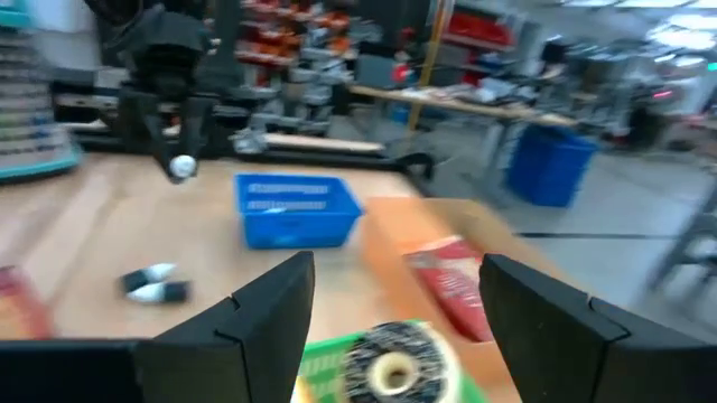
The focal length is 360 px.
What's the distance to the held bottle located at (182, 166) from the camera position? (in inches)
12.8 in
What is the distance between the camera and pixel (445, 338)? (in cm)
29.1 cm
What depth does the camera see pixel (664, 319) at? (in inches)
76.6 in
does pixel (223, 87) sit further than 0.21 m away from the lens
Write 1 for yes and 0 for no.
1
